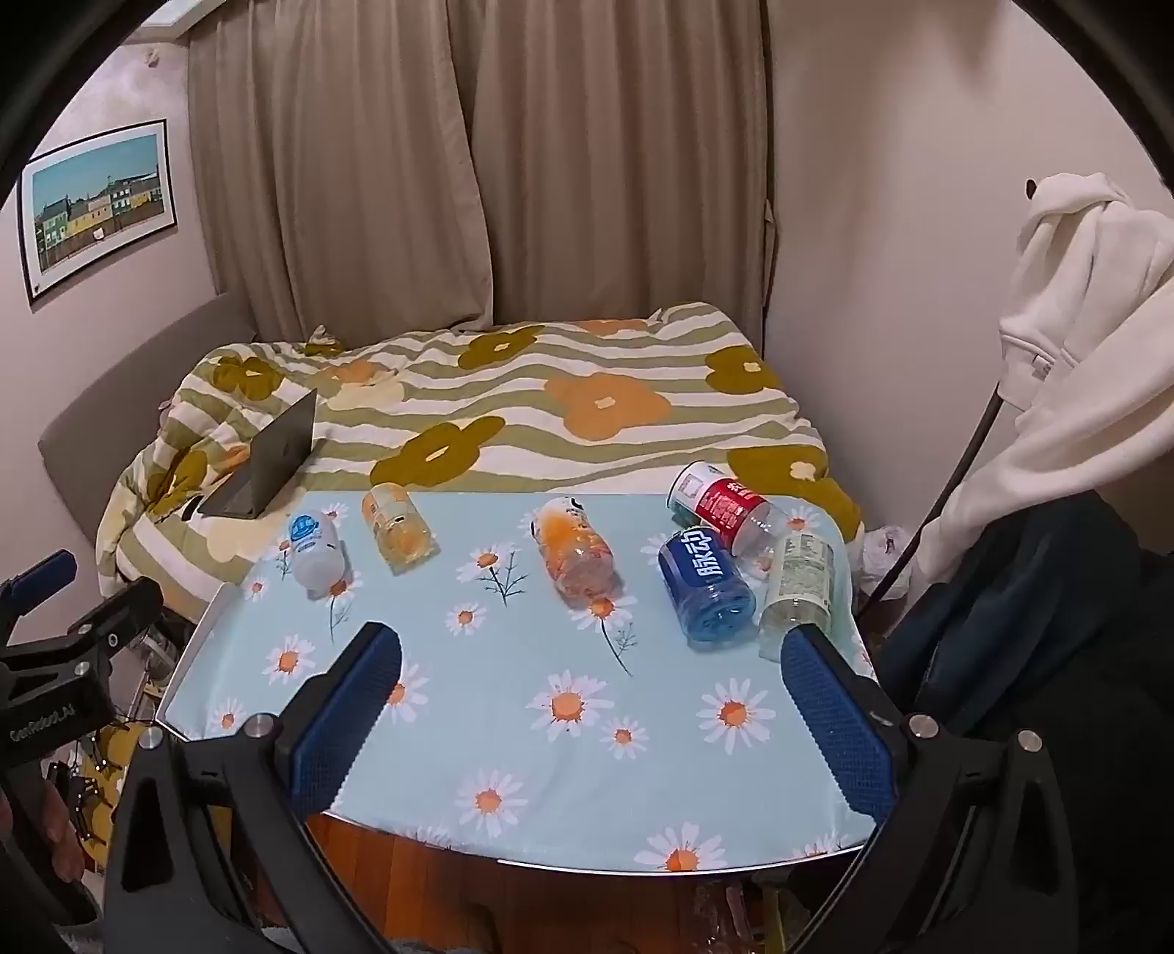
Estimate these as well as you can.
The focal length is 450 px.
- depth to the orange-filled bottle @ (580, 564): 0.391 metres.
- the orange-filled bottle @ (580, 564) measured width: 0.056 metres.
- longest extent of the orange-filled bottle @ (580, 564): 0.101 metres.
- camera range to the small white bottle @ (315, 555): 0.407 metres.
